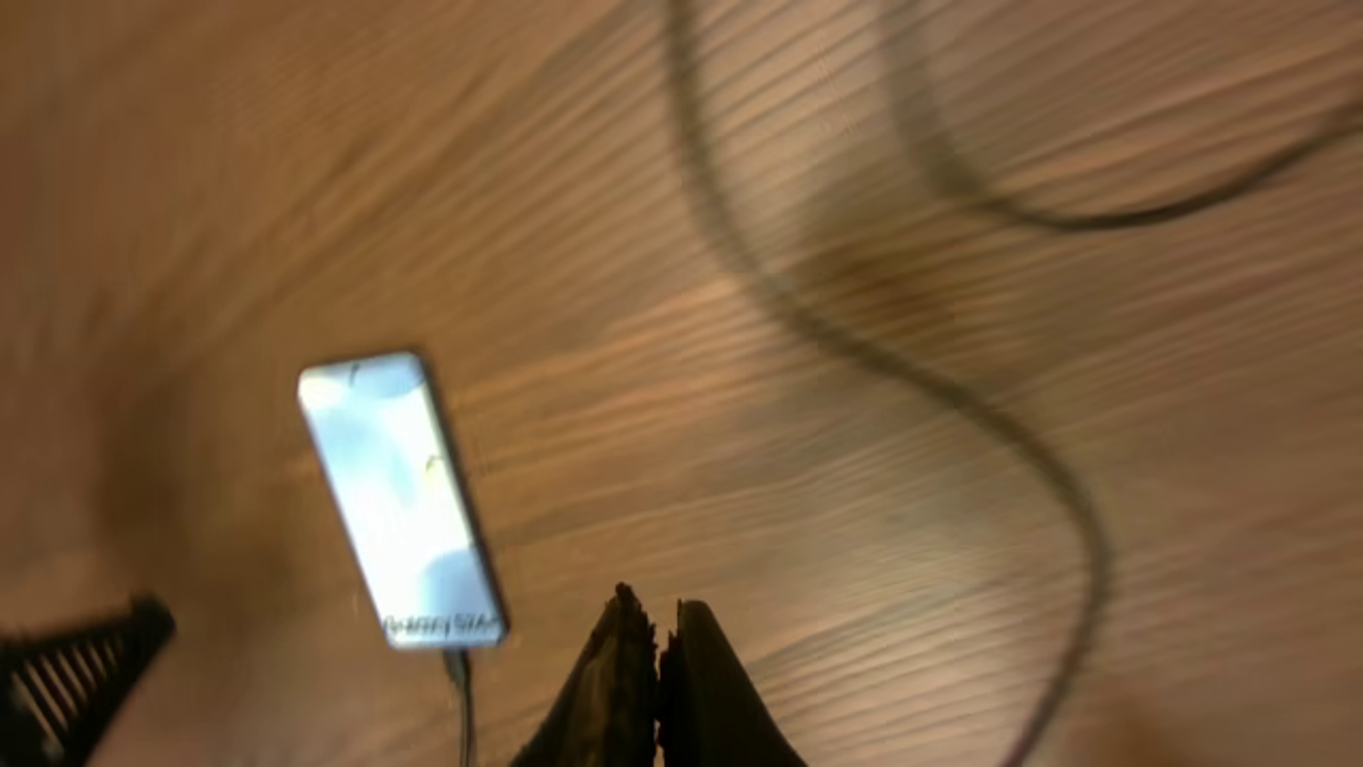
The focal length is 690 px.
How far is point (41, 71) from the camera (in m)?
0.34
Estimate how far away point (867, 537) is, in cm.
30.6
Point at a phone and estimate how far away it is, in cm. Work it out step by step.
Pixel: (390, 461)
Endpoints: (353, 361), (456, 646)
Size in pixels = √((456 − 353)² + (646 − 361)²) = 303 px
Actual size ≈ 15.9 cm
Depth = focal length × actual size ÷ size in pixels = 690 × 15.9 ÷ 303 = 36.2 cm
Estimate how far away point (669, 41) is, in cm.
26.7
